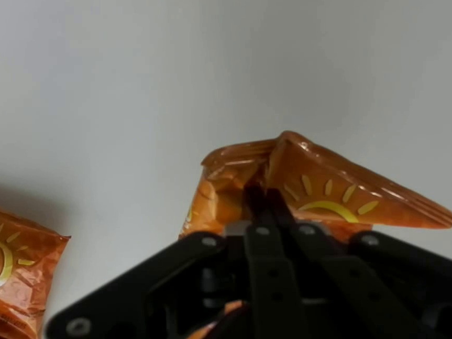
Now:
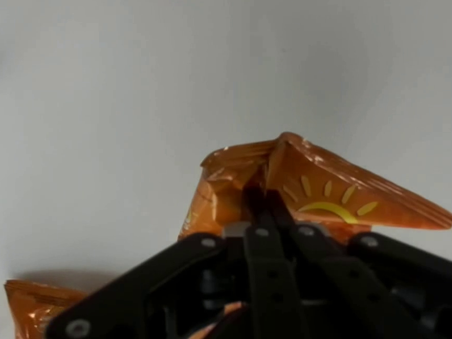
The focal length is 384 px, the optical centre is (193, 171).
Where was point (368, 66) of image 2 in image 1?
[270, 3]
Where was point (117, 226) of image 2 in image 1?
[15, 134]
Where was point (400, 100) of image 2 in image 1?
[298, 38]
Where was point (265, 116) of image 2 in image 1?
[173, 38]
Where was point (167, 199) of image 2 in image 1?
[70, 111]
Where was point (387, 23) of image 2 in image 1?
out of view
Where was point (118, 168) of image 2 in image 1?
[23, 74]
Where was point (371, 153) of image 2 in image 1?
[271, 85]
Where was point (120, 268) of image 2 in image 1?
[13, 181]
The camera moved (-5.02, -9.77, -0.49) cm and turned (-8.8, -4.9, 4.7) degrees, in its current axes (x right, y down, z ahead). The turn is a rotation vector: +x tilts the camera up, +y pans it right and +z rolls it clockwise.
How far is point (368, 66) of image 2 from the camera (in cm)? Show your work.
Match in image 1: (270, 3)
Lens distortion: small
With the camera's turn undone = (270, 3) rotated by (8.8, 4.9, -4.7) degrees = (295, -86)
Shift in y = -86 - 66 = -152 px
Pixels from centre = -86 - 171 = -257 px
Depth = (focal length · move down - pixels from centre · move ahead) / shift = (384 · (-9.77) - (-257) · (-0.49)) / (-152) = (-3751.68 - 125.93) / (-152) = -3877.61 / (-152) = 25.5 cm
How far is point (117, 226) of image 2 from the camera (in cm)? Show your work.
Match in image 1: (15, 134)
Lens distortion: small
With the camera's turn undone = (15, 134) rotated by (8.8, 4.9, -4.7) degrees = (45, 89)
Shift in y = 89 - 226 = -137 px
Pixels from centre = 89 - 171 = -82 px
Depth = (focal length · move down - pixels from centre · move ahead) / shift = (384 · (-9.77) - (-82) · (-0.49)) / (-137) = (-3751.68 - 40.18) / (-137) = -3791.86 / (-137) = 27.7 cm
